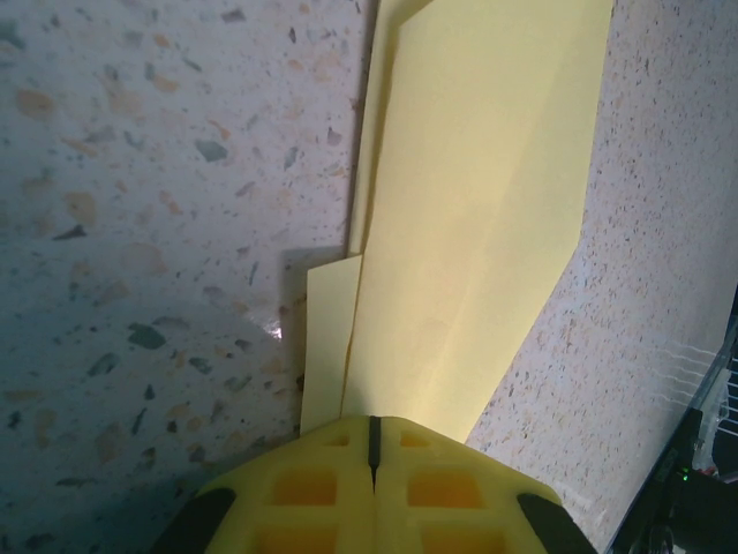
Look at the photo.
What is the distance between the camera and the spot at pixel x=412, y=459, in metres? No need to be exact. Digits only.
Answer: 0.07
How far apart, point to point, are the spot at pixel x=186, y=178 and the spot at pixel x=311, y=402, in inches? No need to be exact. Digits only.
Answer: 2
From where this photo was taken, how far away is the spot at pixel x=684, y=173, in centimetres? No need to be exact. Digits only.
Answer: 23
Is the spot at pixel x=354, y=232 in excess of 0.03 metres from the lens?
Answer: Yes
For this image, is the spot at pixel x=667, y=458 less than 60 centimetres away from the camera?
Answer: Yes
